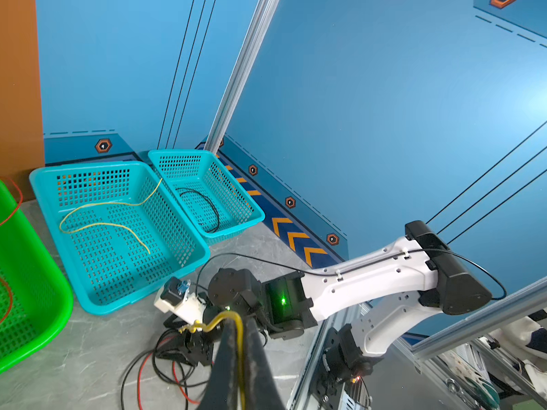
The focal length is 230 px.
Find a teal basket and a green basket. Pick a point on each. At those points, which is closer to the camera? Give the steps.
Teal basket: pixel (115, 274), depth: about 51.0 cm
Green basket: pixel (10, 251), depth: about 42.8 cm
Compare the depths: 42.8 < 51.0
Closer: green basket
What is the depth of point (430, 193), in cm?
63.0
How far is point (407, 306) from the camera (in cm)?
41.4
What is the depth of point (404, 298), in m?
0.419
